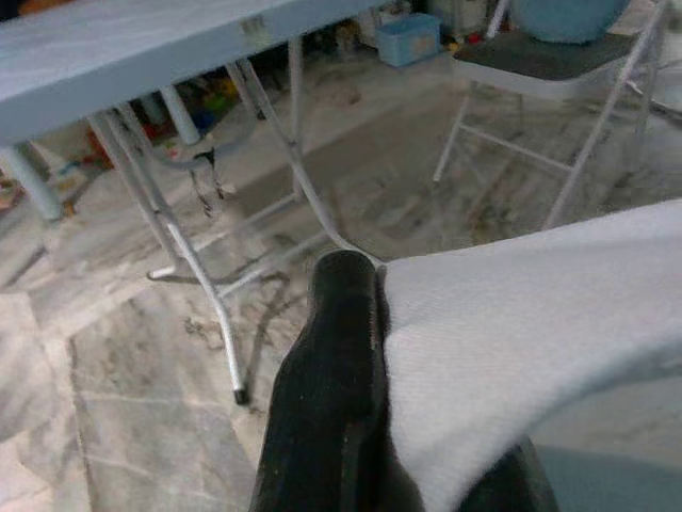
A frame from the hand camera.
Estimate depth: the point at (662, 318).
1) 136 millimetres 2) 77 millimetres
2
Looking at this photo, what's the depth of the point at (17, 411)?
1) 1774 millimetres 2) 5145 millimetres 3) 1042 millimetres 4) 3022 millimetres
3
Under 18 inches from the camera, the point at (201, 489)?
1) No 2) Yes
1
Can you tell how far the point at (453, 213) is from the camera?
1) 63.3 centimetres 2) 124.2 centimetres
2
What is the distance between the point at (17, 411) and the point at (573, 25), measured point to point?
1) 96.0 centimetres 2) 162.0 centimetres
2
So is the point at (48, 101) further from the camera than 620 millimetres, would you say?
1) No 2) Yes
1
